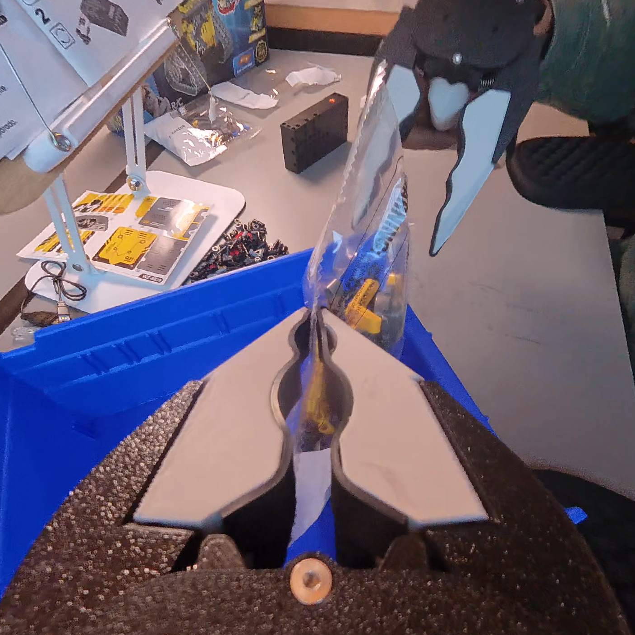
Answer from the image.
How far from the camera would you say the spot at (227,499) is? 6.4cm.
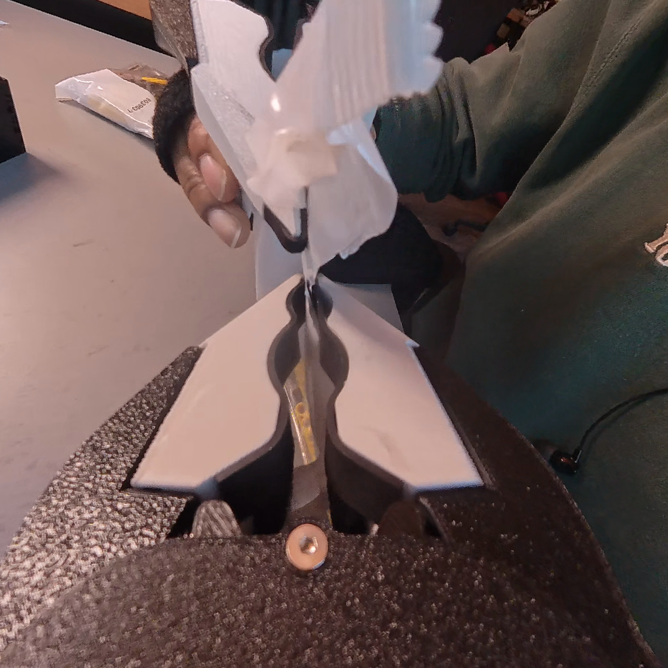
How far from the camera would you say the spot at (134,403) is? 7.9cm.
